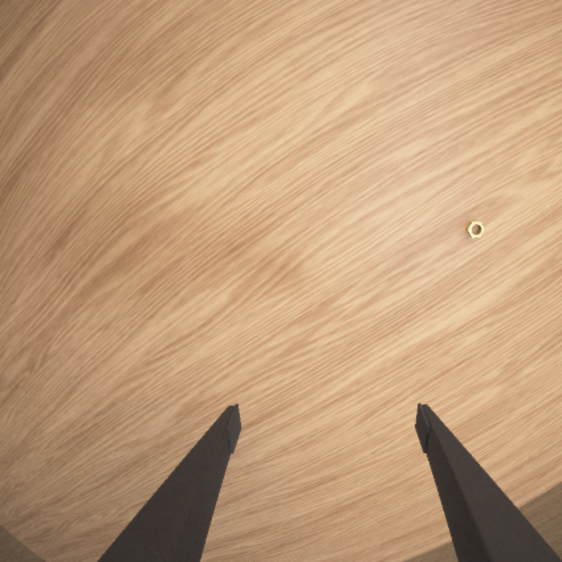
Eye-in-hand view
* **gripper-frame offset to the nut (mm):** 85 right; 54 up; 108 forward
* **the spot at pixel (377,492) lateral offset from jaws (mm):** 43 right
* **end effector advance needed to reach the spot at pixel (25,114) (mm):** 99
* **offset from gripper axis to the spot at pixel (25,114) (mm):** 204 left; 146 up
